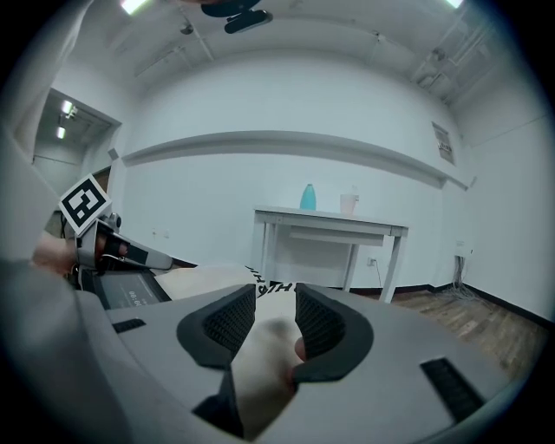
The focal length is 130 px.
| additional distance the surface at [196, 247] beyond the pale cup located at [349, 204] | 74.6 centimeters |
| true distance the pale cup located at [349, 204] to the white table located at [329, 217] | 13.8 centimeters |
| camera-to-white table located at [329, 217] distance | 53.2 centimeters |
